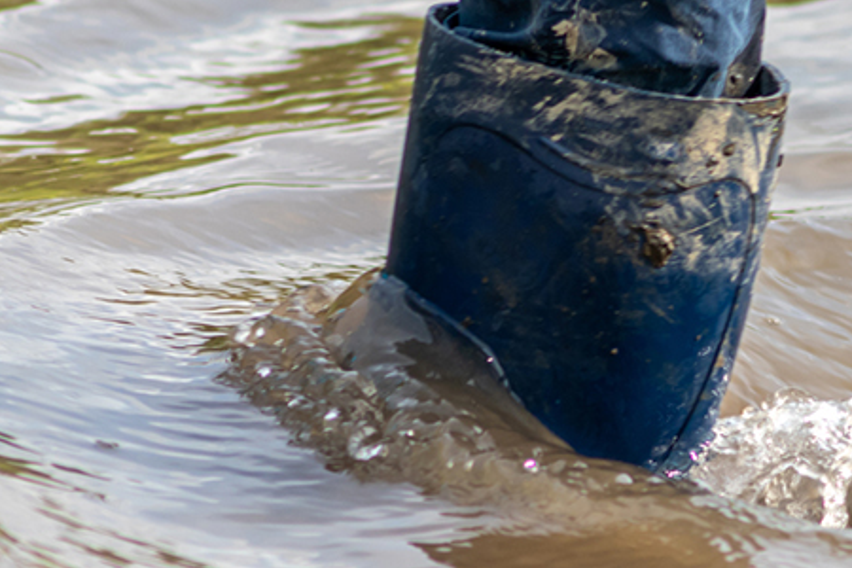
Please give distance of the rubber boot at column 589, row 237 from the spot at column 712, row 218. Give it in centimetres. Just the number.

5.0

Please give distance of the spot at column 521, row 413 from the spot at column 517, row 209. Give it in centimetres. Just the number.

8.0

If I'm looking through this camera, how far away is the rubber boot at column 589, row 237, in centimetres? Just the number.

100.5

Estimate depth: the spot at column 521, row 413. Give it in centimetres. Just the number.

101.5

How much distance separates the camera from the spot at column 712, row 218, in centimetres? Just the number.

101.9

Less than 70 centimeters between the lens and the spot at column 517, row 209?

no

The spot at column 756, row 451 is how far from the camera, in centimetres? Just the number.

108.3

